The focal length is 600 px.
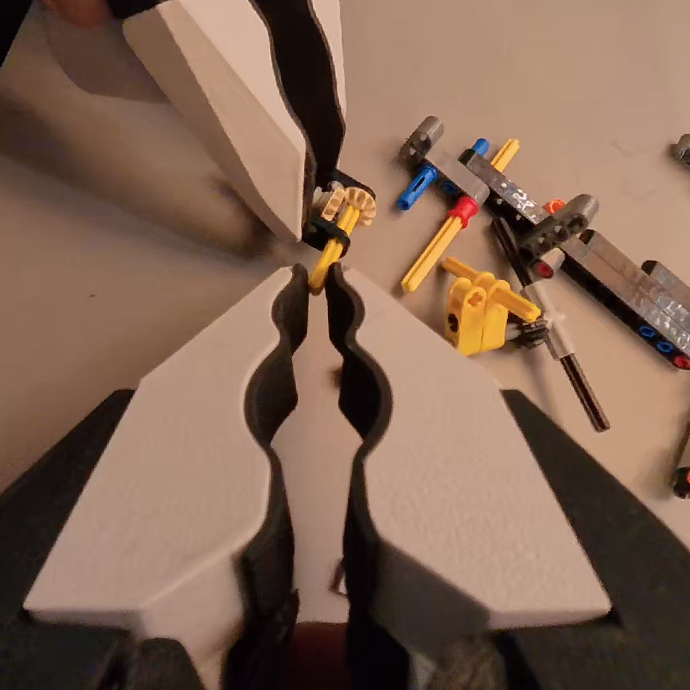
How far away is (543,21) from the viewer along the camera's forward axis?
0.766 feet

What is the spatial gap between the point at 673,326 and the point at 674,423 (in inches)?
1.24

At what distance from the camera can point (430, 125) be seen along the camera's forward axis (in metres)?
0.182

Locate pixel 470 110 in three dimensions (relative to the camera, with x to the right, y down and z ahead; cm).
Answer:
(4.3, -8.1, 20.9)

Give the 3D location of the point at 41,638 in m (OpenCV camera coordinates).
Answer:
(-0.031, 0.030, 0.060)

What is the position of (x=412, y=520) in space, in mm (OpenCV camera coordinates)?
(8, 21, 74)

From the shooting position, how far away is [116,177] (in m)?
0.161

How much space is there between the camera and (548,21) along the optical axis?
0.234 metres

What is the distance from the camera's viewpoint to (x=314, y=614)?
148 mm

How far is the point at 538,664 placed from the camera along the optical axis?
6.1 centimetres

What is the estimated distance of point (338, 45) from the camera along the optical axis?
0.154 meters

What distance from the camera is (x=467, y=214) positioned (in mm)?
188

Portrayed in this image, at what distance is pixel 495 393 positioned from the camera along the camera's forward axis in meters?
0.095

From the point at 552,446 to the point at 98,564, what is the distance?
0.061 m
